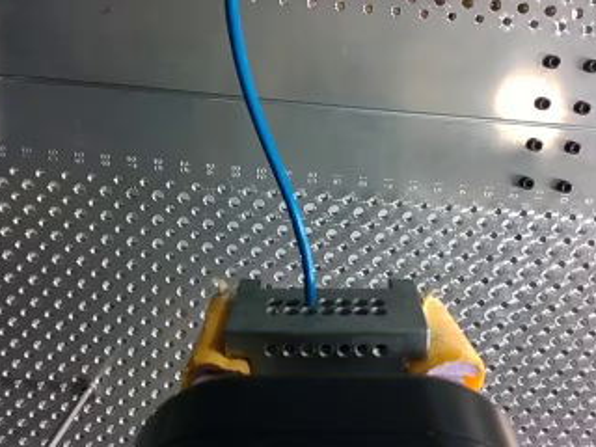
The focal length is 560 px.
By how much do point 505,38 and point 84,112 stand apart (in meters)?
0.315

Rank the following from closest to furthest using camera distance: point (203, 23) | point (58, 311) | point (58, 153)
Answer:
point (203, 23)
point (58, 153)
point (58, 311)

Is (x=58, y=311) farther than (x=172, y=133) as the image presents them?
Yes

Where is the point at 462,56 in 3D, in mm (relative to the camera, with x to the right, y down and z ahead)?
(121, -122, 411)

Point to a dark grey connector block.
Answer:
(326, 323)

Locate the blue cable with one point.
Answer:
[270, 140]

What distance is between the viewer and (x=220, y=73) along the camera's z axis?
0.419 m

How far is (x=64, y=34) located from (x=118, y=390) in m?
0.295

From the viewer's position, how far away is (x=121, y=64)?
420mm

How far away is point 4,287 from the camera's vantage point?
18.61 inches

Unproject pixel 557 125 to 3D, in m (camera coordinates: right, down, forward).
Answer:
(0.197, -0.074, 0.424)

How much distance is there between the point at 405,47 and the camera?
41.0cm

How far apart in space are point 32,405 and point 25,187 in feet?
0.652

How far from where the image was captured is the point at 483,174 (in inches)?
17.12

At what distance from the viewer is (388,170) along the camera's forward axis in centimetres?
43.6

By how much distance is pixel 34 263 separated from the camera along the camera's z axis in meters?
0.466

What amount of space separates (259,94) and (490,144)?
0.590ft

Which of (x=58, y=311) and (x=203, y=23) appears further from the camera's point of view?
(x=58, y=311)

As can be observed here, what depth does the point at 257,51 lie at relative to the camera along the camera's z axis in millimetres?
414
